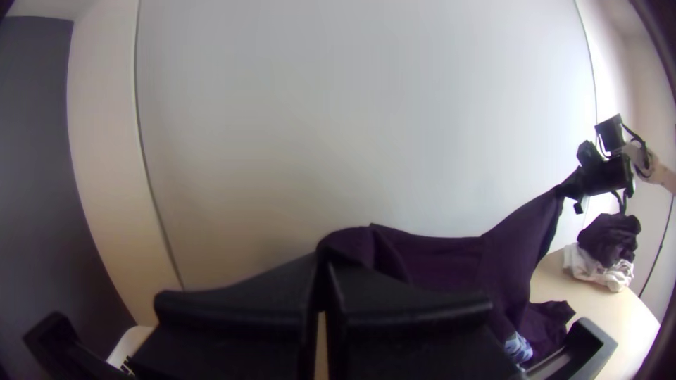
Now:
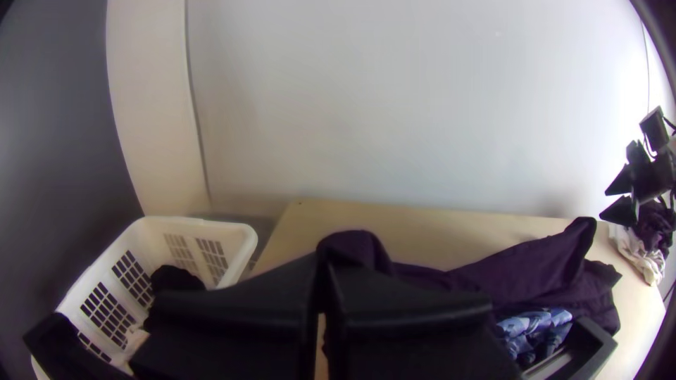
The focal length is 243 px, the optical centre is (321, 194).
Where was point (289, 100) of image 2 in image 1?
[244, 222]
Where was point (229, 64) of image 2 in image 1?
[188, 189]
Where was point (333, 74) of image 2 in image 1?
[279, 197]
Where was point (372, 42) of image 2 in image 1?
[309, 164]
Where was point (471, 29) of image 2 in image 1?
[400, 129]
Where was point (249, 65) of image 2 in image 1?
[205, 191]
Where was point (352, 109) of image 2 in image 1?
[300, 225]
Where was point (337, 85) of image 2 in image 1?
[284, 206]
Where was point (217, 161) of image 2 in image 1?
[191, 270]
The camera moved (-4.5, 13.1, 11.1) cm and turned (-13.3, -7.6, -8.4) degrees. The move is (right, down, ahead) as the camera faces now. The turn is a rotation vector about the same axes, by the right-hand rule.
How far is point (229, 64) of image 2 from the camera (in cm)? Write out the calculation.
Match in image 1: (188, 189)
Lens distortion: too large to triangulate
Estimated depth ~ 55.2 cm
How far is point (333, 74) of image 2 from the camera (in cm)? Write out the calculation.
Match in image 1: (279, 197)
Lens distortion: too large to triangulate
Estimated depth ~ 52.3 cm
